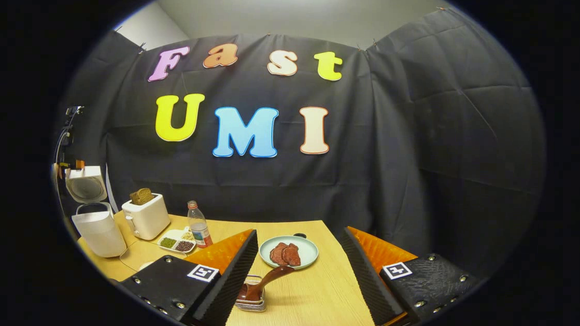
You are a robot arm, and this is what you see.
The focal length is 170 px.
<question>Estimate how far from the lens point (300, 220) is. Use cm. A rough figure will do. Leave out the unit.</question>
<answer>90</answer>
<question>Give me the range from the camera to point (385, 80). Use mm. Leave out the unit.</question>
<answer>789</answer>
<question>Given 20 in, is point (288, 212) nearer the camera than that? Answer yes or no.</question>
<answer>No.</answer>
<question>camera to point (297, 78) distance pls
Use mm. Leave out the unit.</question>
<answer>891</answer>
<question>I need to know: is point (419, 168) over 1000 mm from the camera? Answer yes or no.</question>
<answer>No.</answer>
